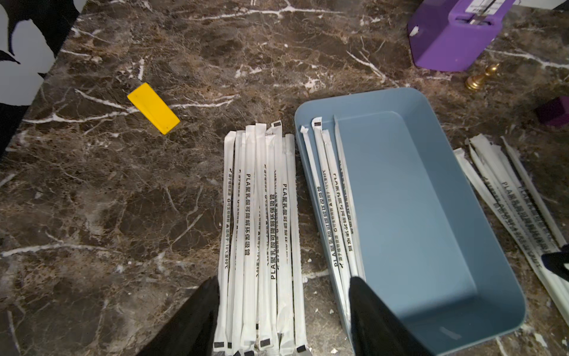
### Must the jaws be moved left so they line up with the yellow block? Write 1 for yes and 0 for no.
1

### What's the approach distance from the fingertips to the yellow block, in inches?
8.1 in or so.

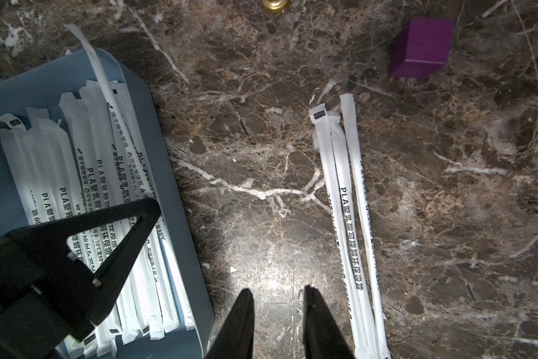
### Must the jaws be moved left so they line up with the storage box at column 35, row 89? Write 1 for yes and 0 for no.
1

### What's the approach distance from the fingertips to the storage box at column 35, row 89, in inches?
5.3 in or so.

